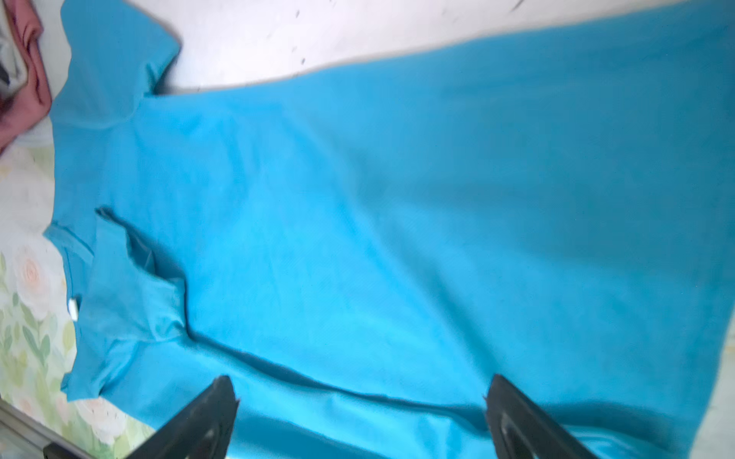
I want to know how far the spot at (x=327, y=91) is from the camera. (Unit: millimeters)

172 millimetres

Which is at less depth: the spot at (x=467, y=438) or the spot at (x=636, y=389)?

the spot at (x=636, y=389)

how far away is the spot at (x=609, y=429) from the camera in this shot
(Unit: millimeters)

141 millimetres

